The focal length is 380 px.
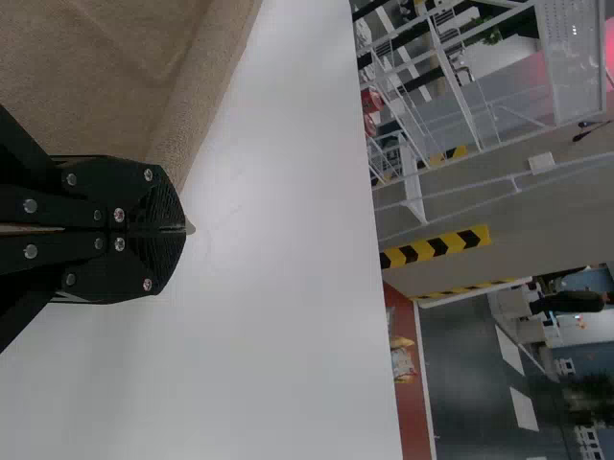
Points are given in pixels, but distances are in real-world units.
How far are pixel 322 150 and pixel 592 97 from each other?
5.337 ft

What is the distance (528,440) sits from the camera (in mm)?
5582

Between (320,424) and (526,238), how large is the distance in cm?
215.8

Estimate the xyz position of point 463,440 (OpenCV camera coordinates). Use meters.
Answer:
(1.332, 1.866, 3.273)

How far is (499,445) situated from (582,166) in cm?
363.3

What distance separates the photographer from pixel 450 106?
2677 millimetres

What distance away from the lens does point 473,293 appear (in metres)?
2.98

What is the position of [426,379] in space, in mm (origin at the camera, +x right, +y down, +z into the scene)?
(902, 1191, 2950)

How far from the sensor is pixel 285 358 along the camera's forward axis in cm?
39.5

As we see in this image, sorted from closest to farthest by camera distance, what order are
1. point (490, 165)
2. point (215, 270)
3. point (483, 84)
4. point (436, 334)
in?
point (215, 270) → point (490, 165) → point (483, 84) → point (436, 334)

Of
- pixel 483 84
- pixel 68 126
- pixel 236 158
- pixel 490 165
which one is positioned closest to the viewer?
pixel 68 126

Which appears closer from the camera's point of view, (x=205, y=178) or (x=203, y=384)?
(x=203, y=384)

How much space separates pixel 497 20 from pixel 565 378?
11639mm

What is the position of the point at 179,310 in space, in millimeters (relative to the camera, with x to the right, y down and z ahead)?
(-107, 68, 307)

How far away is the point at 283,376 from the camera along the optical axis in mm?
385

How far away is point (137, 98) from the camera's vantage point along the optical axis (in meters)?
0.31

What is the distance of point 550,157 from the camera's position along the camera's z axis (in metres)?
2.11

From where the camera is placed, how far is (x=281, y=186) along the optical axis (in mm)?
483

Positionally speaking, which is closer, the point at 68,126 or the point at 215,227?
the point at 68,126

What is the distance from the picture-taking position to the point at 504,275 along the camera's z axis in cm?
265.0

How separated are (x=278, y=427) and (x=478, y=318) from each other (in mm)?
5410

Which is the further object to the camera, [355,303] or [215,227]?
[355,303]

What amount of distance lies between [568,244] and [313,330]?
2.36 m
